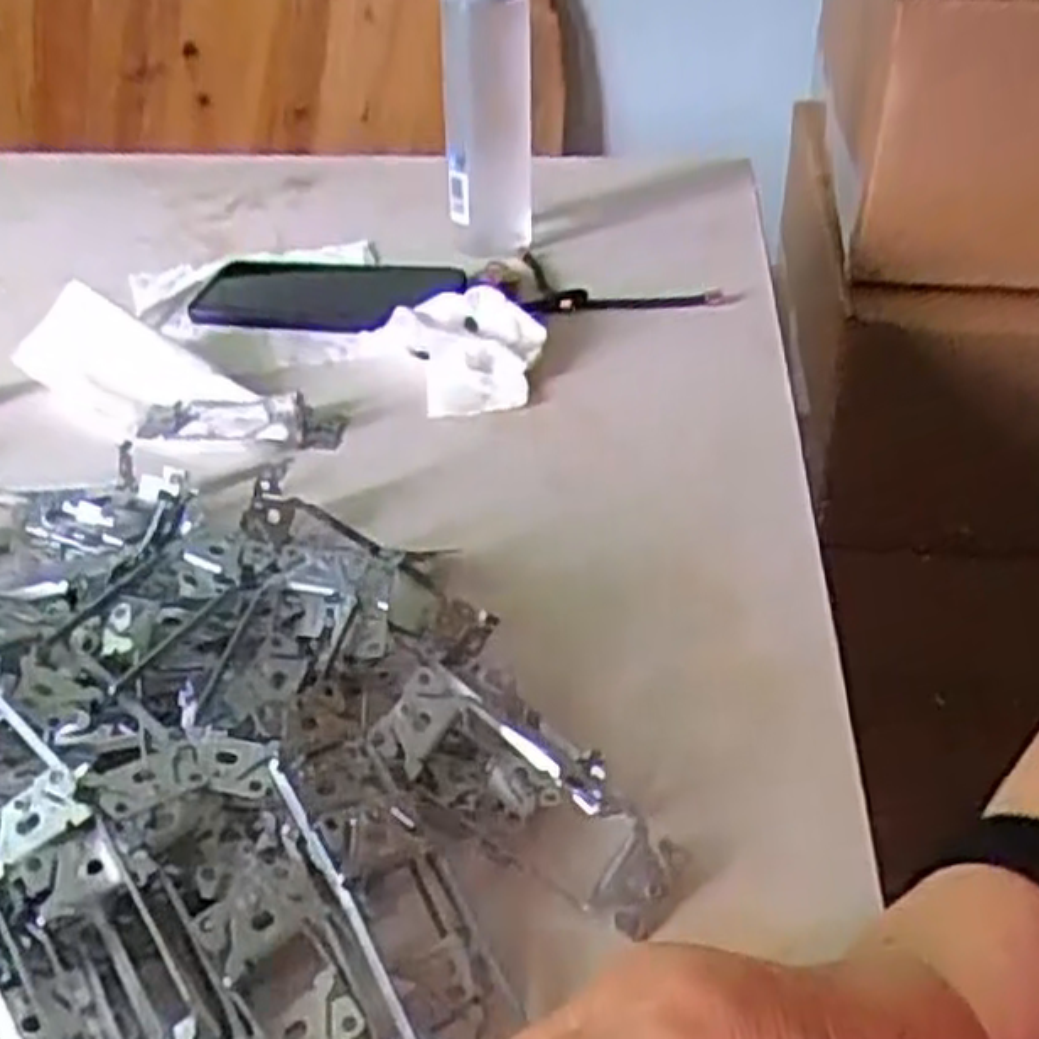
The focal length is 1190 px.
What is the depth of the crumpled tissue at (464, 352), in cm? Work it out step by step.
Edge pixels: (381, 330), (547, 330)
Actual span ≈ 9.4 cm
Apparent span = 547 − 381 = 166 px
Depth = focal length × actual span ÷ apparent span = 1190 × 9.4 ÷ 166 = 67.4 cm
